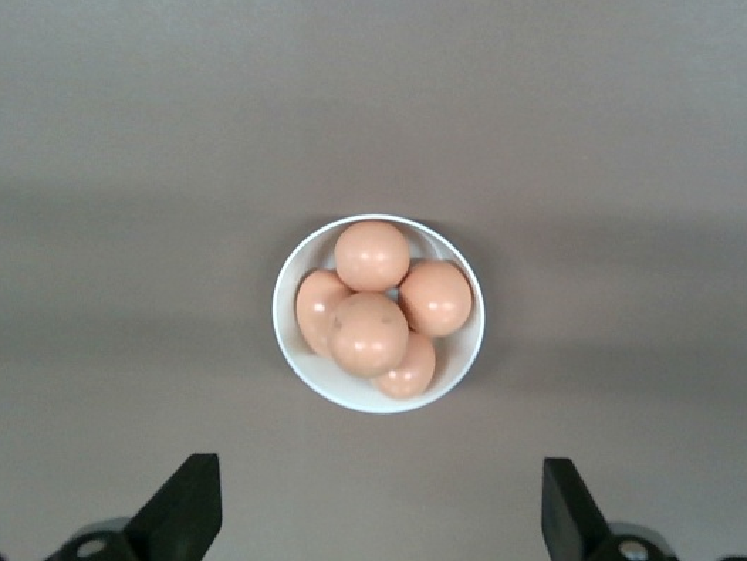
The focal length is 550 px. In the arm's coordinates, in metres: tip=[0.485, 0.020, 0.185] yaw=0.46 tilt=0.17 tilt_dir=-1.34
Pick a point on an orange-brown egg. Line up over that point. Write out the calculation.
Orange-brown egg: pixel (369, 331)
Where the gripper would land: (410, 304)
Gap right in the image ≈ -0.018 m
Gap up in the image ≈ -0.002 m
Image right, in the arm's axes = (cos(yaw), sin(yaw)) = (cos(0.46), sin(0.46)) = (0.896, 0.444)
Image up, in the arm's axes = (-sin(yaw), cos(yaw)) = (-0.444, 0.896)
Move = gap right × image right + gap up × image up = -0.018 × (0.896, 0.444) + (-0.002) × (-0.444, 0.896) = (-0.015, -0.010) m
Target = tip + move = (0.485, 0.020) + (-0.015, -0.010) = (0.470, 0.010) m
Distance to move = √((-0.015)² + (-0.010)²) = 0.018 m
Lined up to begin with (within 0.02 m)? 0.018 < 0.02, so yes
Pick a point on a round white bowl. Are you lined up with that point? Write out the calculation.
Round white bowl: pixel (348, 391)
Where the gripper would land: (410, 304)
Gap right in the image ≈ -0.039 m
Gap up in the image ≈ -0.059 m
Image right, in the arm's axes = (cos(yaw), sin(yaw)) = (cos(0.46), sin(0.46)) = (0.896, 0.444)
Image up, in the arm's axes = (-sin(yaw), cos(yaw)) = (-0.444, 0.896)
Move = gap right × image right + gap up × image up = -0.039 × (0.896, 0.444) + (-0.059) × (-0.444, 0.896) = (-0.009, -0.070) m
Target = tip + move = (0.485, 0.020) + (-0.009, -0.070) = (0.476, -0.050) m
Distance to move = √((-0.009)² + (-0.070)²) = 0.071 m
Lined up (within 0.02 m)? 0.071 ≥ 0.02, so no
